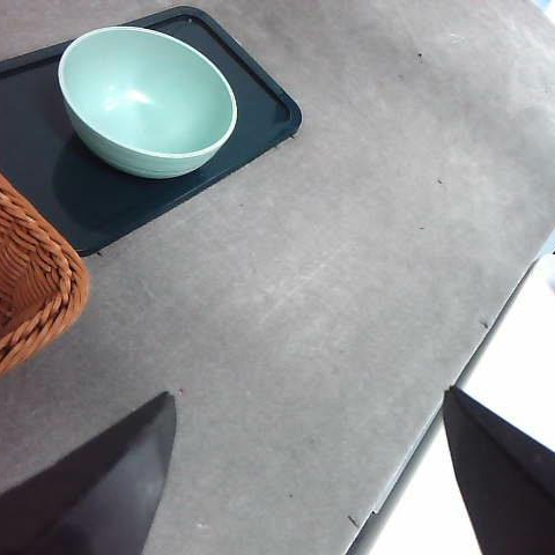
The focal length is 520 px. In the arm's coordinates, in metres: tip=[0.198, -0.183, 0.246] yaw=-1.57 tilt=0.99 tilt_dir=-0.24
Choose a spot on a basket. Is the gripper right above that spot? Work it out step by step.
Basket: pixel (14, 282)
Where the gripper would land: (180, 539)
Offset right in the image ≈ -0.116 m
Offset up in the image ≈ 0.123 m
Image right, in the arm's axes = (cos(yaw), sin(yaw)) = (cos(-1.57), sin(-1.57)) = (0.001, -1.000)
Image up, in the arm's axes = (-sin(yaw), cos(yaw)) = (1.000, 0.001)
Move = offset right × image right + offset up × image up = -0.116 × (0.001, -1.000) + 0.123 × (1.000, 0.001) = (0.123, 0.116) m
Target = tip + move = (0.198, -0.183) + (0.123, 0.116) = (0.321, -0.067) m
Length of the move = √(0.123² + 0.116²) = 0.169 m
Lined up (within 0.02 m)? 0.169 ≥ 0.02, so no
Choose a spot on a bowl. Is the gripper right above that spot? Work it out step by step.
Bowl: pixel (149, 104)
Where the gripper would land: (180, 539)
Offset right in the image ≈ -0.072 m
Offset up in the image ≈ 0.315 m
Image right, in the arm's axes = (cos(yaw), sin(yaw)) = (cos(-1.57), sin(-1.57)) = (0.001, -1.000)
Image up, in the arm's axes = (-sin(yaw), cos(yaw)) = (1.000, 0.001)
Move = offset right × image right + offset up × image up = -0.072 × (0.001, -1.000) + 0.315 × (1.000, 0.001) = (0.315, 0.072) m
Target = tip + move = (0.198, -0.183) + (0.315, 0.072) = (0.513, -0.111) m
Length of the move = √(0.315² + 0.072²) = 0.323 m
Lined up (within 0.02 m)? 0.323 ≥ 0.02, so no
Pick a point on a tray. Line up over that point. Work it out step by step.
Tray: pixel (6, 104)
Where the gripper would land: (180, 539)
Offset right in the image ≈ -0.167 m
Offset up in the image ≈ 0.276 m
Image right, in the arm's axes = (cos(yaw), sin(yaw)) = (cos(-1.57), sin(-1.57)) = (0.001, -1.000)
Image up, in the arm's axes = (-sin(yaw), cos(yaw)) = (1.000, 0.001)
Move = offset right × image right + offset up × image up = -0.167 × (0.001, -1.000) + 0.276 × (1.000, 0.001) = (0.276, 0.167) m
Target = tip + move = (0.198, -0.183) + (0.276, 0.167) = (0.474, -0.016) m
Length of the move = √(0.276² + 0.167²) = 0.323 m
Lined up before moving (within 0.02 m)? 0.323 ≥ 0.02, so no
